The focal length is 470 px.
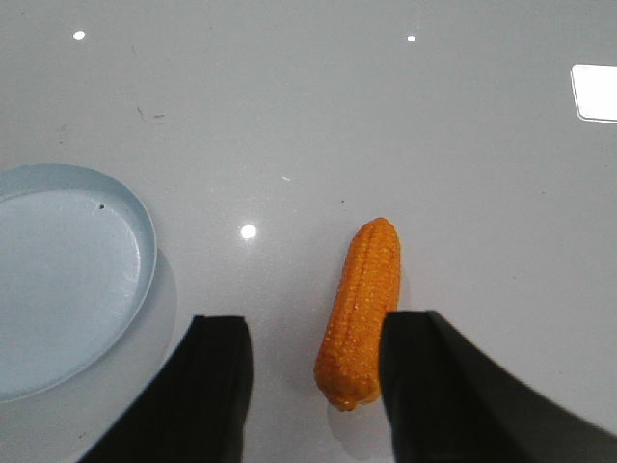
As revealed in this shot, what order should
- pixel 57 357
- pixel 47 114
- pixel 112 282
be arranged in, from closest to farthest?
pixel 57 357 → pixel 112 282 → pixel 47 114

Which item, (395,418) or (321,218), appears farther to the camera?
(321,218)

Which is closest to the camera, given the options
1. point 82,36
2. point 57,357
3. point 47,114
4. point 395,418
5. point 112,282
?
point 395,418

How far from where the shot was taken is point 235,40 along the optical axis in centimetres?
50.7

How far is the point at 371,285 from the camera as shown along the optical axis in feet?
1.015

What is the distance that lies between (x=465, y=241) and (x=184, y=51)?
0.343 metres

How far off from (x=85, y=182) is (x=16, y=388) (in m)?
0.168

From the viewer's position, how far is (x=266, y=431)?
304 mm

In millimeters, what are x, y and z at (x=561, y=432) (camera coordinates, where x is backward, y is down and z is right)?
(-69, 30, 37)

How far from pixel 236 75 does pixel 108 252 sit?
0.216 metres

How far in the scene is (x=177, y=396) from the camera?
0.082 metres

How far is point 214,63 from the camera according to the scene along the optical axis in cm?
48.9

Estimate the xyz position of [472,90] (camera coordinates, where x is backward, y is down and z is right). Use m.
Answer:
(-0.452, -0.123, 0.159)

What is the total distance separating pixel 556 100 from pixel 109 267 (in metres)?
0.415

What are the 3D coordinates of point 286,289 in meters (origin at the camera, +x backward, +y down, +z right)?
(-0.354, 0.052, -0.014)

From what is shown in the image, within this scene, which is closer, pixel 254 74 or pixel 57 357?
pixel 57 357

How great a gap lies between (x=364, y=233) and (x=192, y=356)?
253 mm

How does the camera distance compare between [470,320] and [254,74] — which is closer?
[470,320]

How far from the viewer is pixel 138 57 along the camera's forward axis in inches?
19.65

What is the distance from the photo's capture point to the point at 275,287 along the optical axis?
1.166ft

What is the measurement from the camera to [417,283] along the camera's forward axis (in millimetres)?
352

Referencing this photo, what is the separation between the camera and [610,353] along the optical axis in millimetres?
319

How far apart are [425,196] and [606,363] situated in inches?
6.67
